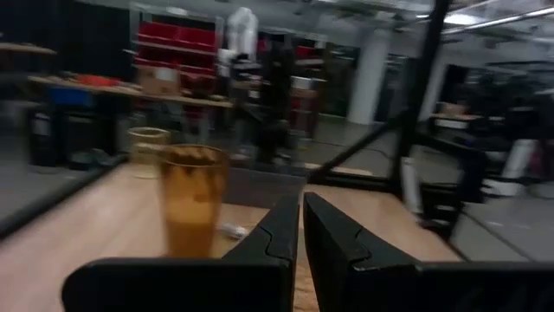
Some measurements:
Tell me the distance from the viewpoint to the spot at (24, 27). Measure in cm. 364.0 cm
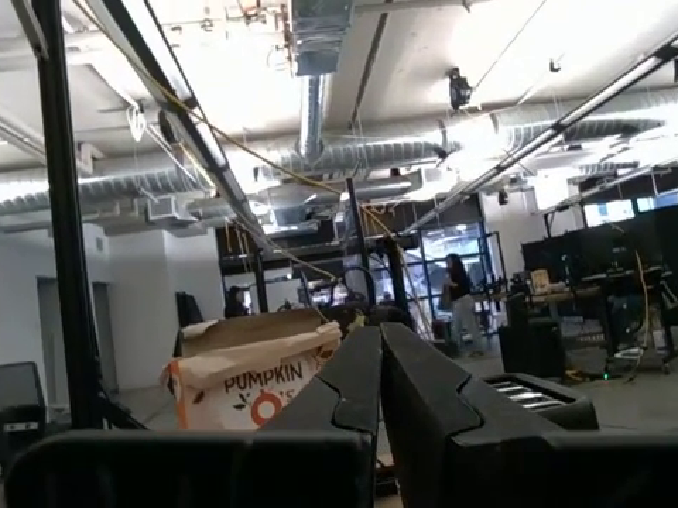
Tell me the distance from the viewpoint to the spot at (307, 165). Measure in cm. 471.0 cm
